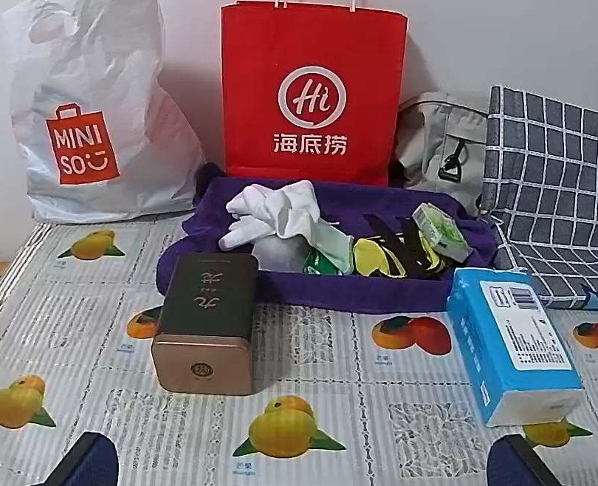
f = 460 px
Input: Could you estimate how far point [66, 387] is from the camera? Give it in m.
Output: That's 0.363 meters.
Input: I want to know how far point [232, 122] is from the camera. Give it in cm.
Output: Depth: 58.8 centimeters.
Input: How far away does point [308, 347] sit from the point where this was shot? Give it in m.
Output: Somewhere near 0.427 meters.
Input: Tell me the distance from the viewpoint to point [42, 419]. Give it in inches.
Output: Point [42, 419] sits about 13.0 inches away.
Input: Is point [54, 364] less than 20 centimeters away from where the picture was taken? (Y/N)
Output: N
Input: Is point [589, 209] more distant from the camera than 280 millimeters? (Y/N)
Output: Y
